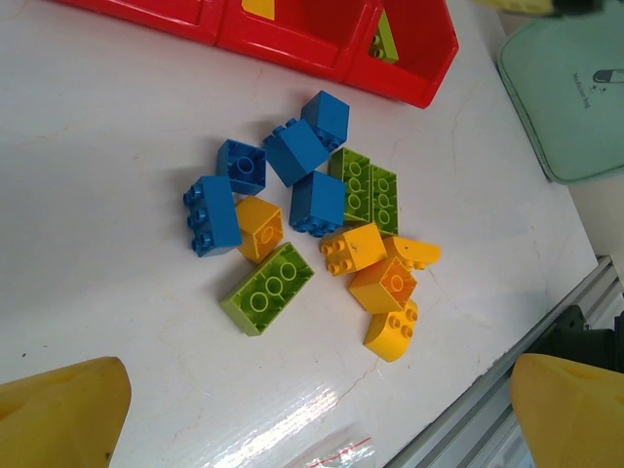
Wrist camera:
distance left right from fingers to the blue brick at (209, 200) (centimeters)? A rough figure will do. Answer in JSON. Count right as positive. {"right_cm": -7}
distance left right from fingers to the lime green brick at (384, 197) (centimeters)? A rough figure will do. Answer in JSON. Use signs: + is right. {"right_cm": 6}
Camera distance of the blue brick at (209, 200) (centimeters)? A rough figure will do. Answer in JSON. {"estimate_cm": 24}
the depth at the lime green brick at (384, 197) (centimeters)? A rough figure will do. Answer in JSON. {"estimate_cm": 35}
